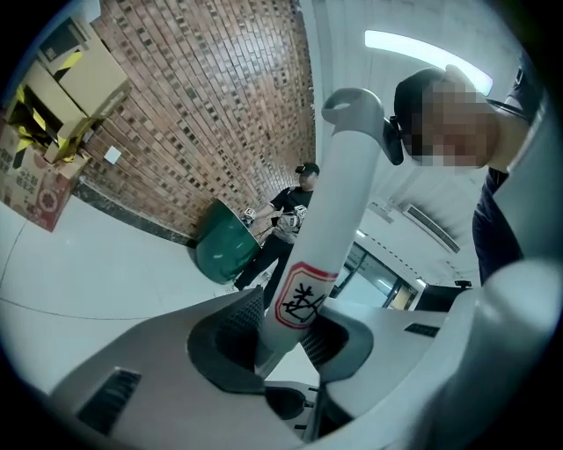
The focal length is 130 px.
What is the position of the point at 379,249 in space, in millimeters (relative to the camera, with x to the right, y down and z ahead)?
(3534, 975, 3787)

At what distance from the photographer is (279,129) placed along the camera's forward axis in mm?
1376

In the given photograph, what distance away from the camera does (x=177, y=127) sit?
69.2 centimetres

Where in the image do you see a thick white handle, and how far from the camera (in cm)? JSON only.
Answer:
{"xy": [339, 203], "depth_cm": 6.4}

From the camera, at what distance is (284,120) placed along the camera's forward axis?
1.336 m

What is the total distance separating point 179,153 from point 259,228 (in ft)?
5.886

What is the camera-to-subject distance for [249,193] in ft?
5.557

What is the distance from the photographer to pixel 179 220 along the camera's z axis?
3.758 ft

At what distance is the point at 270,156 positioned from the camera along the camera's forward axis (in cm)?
154.8

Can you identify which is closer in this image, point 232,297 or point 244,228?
point 232,297

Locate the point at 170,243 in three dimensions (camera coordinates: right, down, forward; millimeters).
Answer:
(-1049, 234, 1117)

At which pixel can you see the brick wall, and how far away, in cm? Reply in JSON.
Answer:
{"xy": [203, 115], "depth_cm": 77.0}

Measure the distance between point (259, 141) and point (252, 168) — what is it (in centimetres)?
30.8

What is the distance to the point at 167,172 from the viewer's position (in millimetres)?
832

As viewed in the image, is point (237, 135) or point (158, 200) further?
point (237, 135)

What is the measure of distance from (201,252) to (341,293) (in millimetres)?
4505

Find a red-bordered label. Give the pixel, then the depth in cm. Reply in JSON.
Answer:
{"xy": [303, 299], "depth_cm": 6.8}

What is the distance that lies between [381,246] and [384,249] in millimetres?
149

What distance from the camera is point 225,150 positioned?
43.36 inches

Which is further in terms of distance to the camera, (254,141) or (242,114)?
(254,141)
